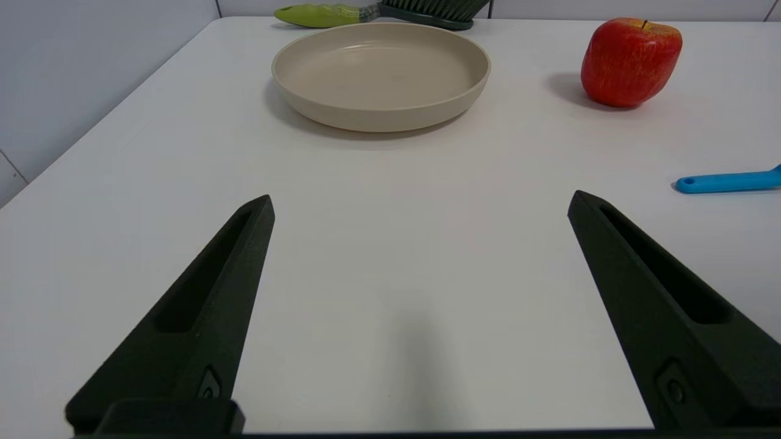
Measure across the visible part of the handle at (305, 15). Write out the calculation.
Physical size ≈ 11.9 cm
Edge pixels: (274, 15), (360, 15)
Apparent size = 360 − 274 = 86 px
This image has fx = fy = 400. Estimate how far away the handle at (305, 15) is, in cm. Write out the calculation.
Distance from the camera = focal length × physical size ÷ apparent size = 400 × 11.9 ÷ 86 = 55.3 cm
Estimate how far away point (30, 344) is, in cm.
19.7
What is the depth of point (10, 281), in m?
0.227
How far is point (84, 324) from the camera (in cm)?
20.5
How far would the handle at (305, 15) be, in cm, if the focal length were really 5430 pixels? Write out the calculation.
Distance from the camera = focal length × physical size ÷ apparent size = 5430 × 11.9 ÷ 86 = 751.4 cm
